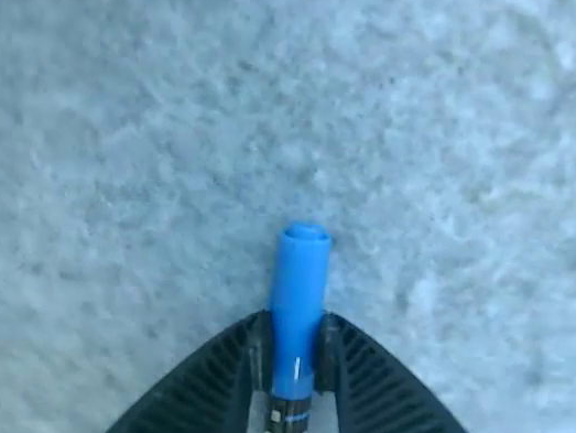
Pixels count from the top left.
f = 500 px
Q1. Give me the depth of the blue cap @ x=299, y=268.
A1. Around 11.3 centimetres.

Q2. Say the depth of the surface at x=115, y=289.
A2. Around 13.4 centimetres.

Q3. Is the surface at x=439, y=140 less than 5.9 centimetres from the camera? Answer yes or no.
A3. No.

